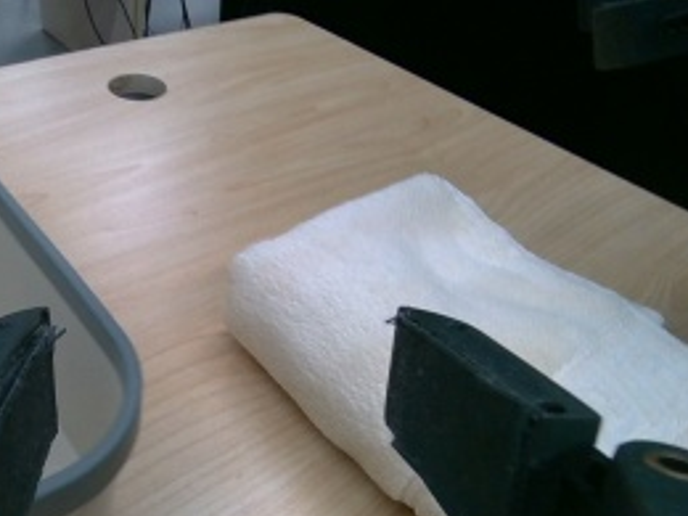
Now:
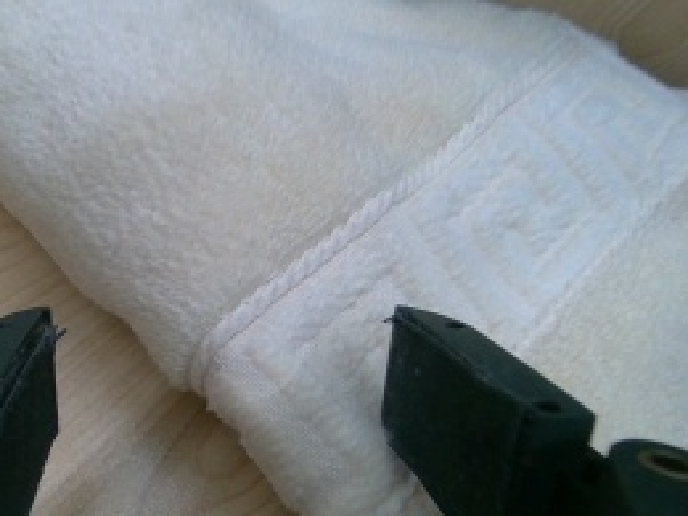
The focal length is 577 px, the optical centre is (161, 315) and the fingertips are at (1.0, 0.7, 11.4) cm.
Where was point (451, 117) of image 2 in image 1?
[556, 359]
